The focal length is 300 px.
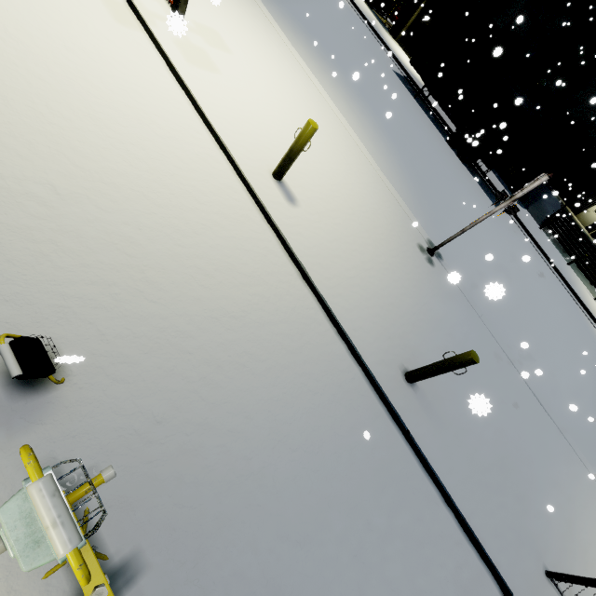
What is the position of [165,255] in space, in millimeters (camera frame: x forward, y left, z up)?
(3662, 1631, 521)

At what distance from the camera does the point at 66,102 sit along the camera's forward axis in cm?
386

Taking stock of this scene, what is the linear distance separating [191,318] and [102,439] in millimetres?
1407

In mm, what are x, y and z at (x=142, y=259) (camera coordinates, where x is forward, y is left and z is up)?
(3467, 1804, 450)

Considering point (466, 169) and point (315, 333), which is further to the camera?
point (466, 169)

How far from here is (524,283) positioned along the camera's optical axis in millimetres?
13484

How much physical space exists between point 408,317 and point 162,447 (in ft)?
15.8

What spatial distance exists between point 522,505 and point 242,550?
5312mm

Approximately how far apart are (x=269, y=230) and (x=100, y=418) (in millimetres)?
3458

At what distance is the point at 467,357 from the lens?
4.23m

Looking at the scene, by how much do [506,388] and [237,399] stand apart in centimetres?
669

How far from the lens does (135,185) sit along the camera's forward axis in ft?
12.7

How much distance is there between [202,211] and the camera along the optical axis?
4324 mm

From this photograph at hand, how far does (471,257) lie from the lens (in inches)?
428

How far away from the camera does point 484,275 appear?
424 inches

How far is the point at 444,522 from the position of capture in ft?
13.9

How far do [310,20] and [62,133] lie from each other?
1457 centimetres

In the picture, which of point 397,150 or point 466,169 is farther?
point 466,169

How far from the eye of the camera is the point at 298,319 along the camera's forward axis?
442 centimetres

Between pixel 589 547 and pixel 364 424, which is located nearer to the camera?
pixel 364 424

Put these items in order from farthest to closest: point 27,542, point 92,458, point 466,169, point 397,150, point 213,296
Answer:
point 466,169, point 397,150, point 213,296, point 92,458, point 27,542

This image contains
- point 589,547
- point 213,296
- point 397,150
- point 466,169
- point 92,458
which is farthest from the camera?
point 466,169

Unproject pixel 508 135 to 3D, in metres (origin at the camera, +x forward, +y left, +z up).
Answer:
(16.55, -11.71, 9.02)
